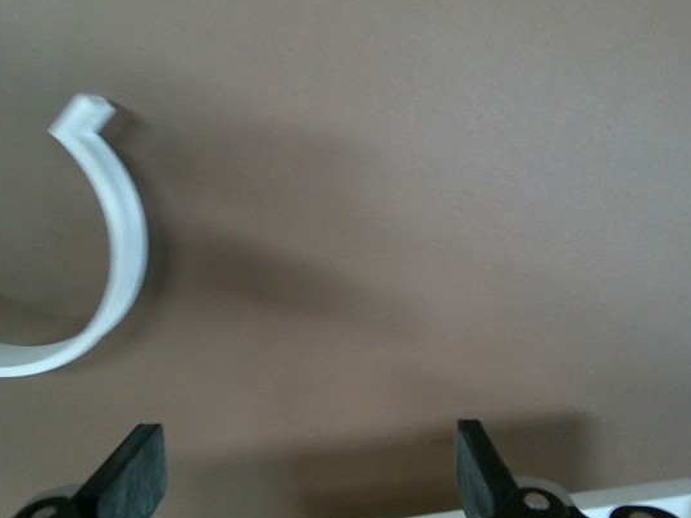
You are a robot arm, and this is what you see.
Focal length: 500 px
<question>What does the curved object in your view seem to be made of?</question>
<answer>Probably plastic.</answer>
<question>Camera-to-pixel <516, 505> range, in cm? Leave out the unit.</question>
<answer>10.5</answer>
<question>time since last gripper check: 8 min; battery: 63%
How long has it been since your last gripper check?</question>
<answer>It has been 8 minutes since my last gripper check.</answer>
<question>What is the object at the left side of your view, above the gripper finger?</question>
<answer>It is a white, curved, hook-like piece with a squared-off end.</answer>
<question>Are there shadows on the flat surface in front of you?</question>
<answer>Yes, there are.</answer>
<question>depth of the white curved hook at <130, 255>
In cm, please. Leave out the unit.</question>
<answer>26.4</answer>
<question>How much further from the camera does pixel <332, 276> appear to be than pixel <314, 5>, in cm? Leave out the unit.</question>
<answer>3.7</answer>
